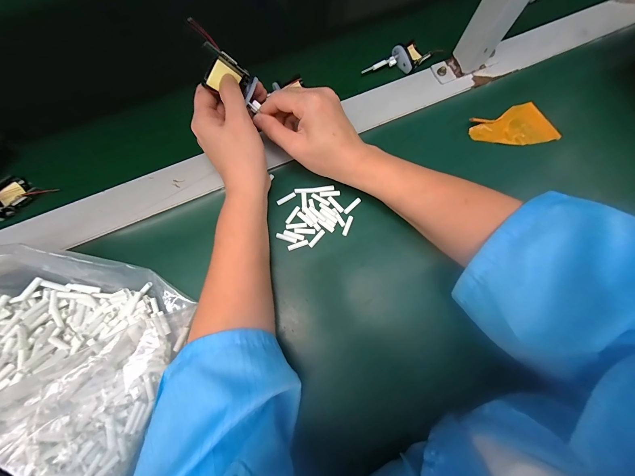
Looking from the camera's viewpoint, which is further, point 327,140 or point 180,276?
point 180,276

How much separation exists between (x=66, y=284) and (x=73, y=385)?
100mm

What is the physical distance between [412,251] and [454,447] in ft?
0.550

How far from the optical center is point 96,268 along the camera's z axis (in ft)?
0.825

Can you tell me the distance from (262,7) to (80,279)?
81.7 cm

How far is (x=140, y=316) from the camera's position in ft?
0.842

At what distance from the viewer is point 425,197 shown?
0.849 ft

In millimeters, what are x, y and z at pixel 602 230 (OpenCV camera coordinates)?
(203, -5, 195)

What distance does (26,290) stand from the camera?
250 millimetres

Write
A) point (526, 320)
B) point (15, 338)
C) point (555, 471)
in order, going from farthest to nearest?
point (15, 338) → point (526, 320) → point (555, 471)

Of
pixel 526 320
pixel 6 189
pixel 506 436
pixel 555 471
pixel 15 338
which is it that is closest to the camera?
pixel 555 471

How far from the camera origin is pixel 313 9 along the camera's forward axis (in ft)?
2.394

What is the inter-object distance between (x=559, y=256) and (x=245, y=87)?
0.994 ft

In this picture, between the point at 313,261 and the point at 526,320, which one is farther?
the point at 313,261

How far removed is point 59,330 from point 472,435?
1.167 ft

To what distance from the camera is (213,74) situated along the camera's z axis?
10.14 inches

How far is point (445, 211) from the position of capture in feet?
0.836

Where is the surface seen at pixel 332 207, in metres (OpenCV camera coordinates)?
(0.016, -0.035, 0.305)

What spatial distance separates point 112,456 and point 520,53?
2.003 ft

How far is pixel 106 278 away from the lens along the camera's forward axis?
26.0 cm

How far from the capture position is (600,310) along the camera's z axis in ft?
0.574

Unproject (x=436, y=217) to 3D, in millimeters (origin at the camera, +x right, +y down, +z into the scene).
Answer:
(114, -20, 261)
